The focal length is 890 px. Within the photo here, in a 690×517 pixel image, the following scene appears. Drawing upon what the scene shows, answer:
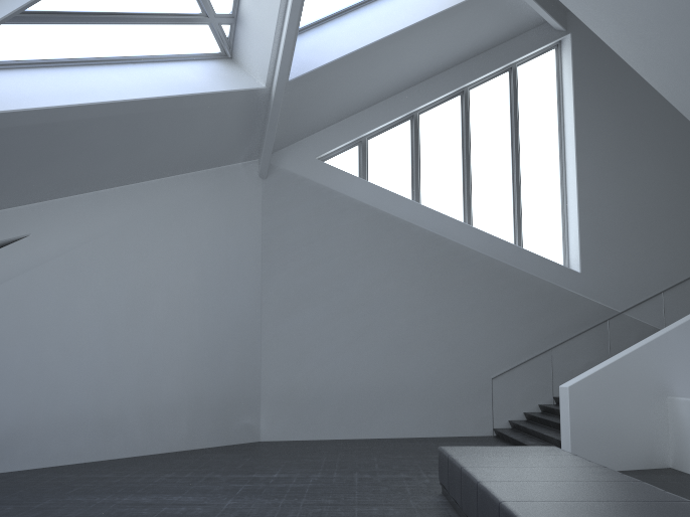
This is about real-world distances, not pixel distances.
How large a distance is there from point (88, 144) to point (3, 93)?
1.84m

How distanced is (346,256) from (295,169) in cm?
222

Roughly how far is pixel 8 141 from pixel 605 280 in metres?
14.0

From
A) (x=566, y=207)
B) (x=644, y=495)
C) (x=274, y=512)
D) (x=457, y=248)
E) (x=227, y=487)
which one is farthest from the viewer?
(x=566, y=207)

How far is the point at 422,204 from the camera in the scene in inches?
821

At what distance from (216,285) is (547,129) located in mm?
9386

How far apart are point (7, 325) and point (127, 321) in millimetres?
2482

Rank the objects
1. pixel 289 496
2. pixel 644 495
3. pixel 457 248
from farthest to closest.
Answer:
pixel 457 248, pixel 289 496, pixel 644 495

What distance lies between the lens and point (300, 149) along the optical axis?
1956 cm

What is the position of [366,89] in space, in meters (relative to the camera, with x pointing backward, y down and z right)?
(-19.50, -3.71, 0.47)

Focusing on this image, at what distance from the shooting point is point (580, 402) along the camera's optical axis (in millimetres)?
13366

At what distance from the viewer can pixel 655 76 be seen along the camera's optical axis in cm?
1436

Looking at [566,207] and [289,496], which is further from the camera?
[566,207]

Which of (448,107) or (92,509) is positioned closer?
(92,509)

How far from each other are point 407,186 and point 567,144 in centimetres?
421

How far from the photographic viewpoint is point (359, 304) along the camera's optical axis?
19.5m

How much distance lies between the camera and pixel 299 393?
62.2 ft

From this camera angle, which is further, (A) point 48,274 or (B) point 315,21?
(B) point 315,21

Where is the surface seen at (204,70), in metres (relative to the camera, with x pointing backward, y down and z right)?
(-16.65, -3.52, -2.63)

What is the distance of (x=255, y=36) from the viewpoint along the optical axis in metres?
16.8

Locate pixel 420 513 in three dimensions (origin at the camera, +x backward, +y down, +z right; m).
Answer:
(-9.70, 2.76, 0.82)

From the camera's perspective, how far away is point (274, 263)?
19127 mm

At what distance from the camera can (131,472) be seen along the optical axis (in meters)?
13.4
